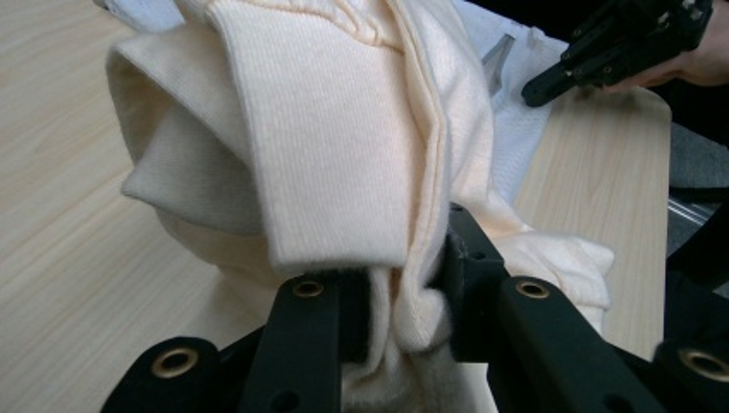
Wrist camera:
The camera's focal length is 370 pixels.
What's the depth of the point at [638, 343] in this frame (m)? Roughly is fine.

Roughly 0.25 m.

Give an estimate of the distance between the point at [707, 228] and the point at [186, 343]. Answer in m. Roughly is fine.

Best guess: 0.59 m.

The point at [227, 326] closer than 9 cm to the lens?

No

